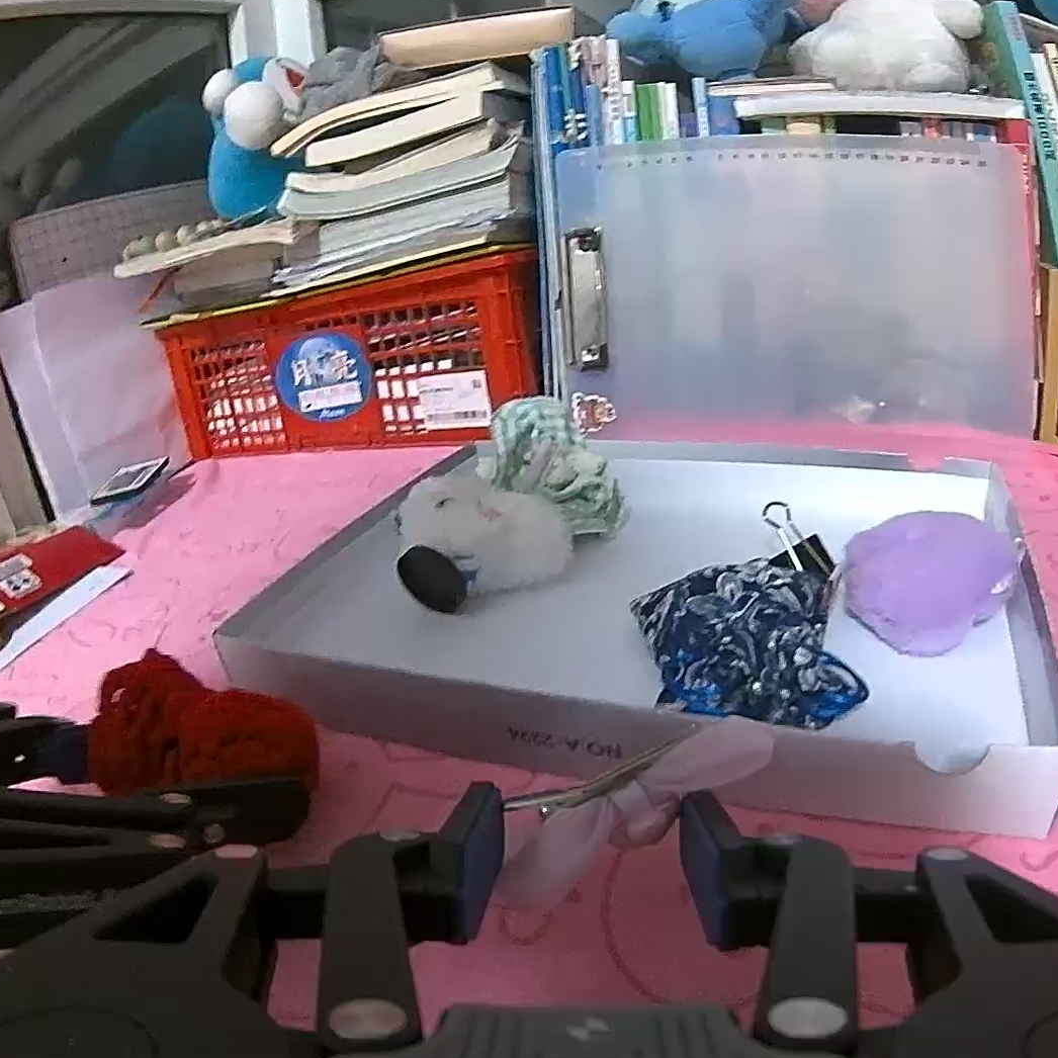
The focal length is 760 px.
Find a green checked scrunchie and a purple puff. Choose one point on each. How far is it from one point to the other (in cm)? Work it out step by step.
Green checked scrunchie: at (559, 464), depth: about 36.6 cm
Purple puff: at (934, 586), depth: about 26.5 cm
Gap in the image plane: about 15.9 cm
Depth gap = 36.6 - 26.5 = 10.1 cm
Total distance = sqrt(gap in the image plane^2 + depth gap^2) = sqrt(15.9^2 + 10.1^2) = 18.8 cm
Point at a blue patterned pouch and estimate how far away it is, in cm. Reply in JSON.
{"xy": [741, 636], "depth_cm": 24.1}
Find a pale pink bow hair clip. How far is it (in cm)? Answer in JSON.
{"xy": [650, 798], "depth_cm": 14.0}
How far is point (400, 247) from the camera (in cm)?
49.0
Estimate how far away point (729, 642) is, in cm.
24.1
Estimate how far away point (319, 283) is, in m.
0.517
